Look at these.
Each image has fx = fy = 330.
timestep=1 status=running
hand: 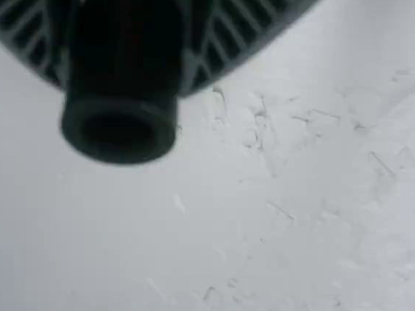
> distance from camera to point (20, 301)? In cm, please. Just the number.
28.3
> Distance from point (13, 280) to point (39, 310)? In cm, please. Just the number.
3.4
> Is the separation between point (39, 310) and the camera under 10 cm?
No
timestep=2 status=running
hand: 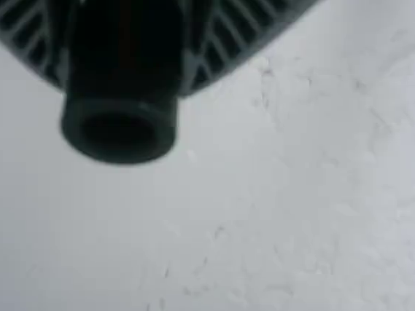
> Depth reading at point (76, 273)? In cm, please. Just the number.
28.4
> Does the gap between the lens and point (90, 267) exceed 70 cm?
No
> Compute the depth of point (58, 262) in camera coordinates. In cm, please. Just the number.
28.6
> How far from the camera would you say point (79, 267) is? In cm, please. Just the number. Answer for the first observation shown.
27.7
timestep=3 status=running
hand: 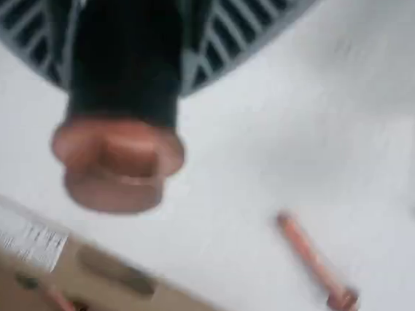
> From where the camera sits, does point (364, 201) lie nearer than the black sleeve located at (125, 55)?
No
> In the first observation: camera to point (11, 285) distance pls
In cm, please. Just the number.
28.3
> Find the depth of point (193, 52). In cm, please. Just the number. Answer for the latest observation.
11.3
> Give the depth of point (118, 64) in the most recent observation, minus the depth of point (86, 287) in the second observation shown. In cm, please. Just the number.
-18.0
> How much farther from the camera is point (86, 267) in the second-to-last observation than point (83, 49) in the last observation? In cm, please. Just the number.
17.7
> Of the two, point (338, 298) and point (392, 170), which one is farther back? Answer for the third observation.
point (392, 170)
